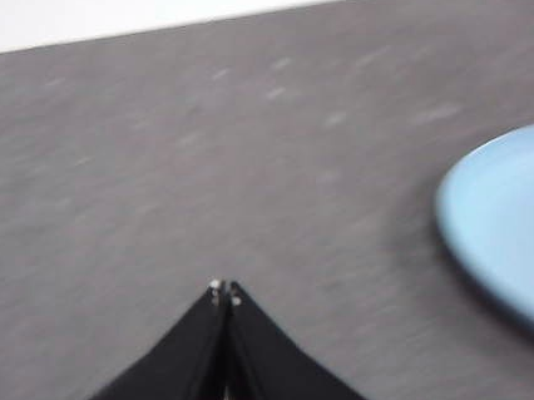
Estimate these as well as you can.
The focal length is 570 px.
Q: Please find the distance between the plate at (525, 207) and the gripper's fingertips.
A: 10.8 inches
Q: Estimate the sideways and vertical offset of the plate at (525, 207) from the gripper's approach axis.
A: right 6.9 inches, down 2.3 inches
